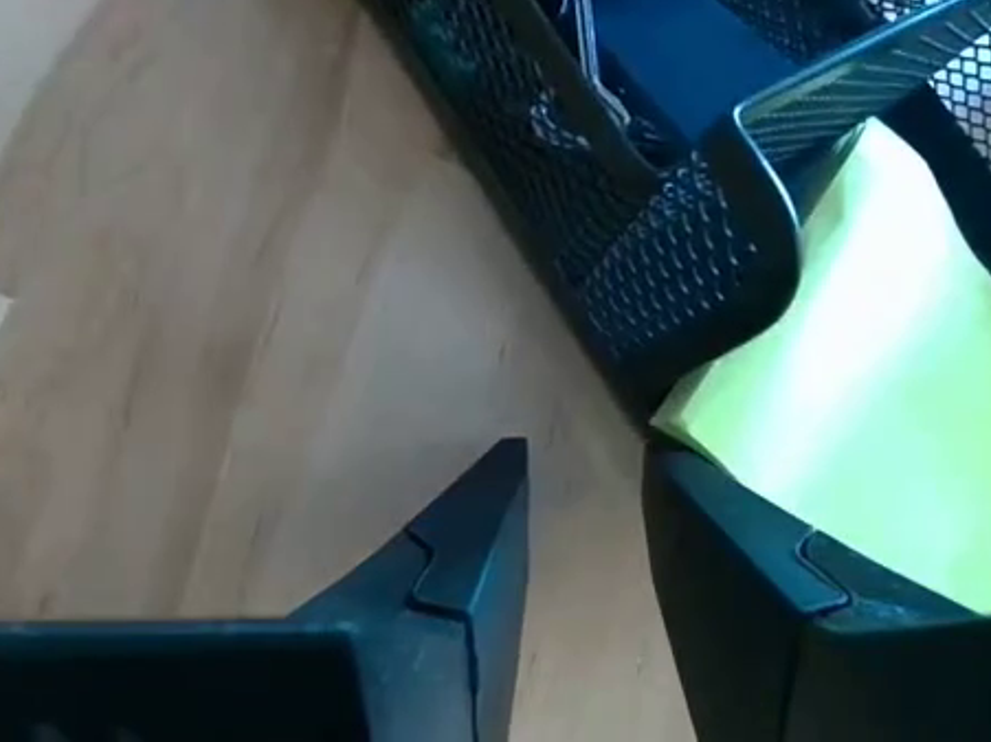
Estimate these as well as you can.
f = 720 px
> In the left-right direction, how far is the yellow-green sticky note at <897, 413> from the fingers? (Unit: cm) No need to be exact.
That's 5 cm right.
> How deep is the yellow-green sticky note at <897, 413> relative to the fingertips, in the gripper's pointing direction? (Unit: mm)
15 mm more.
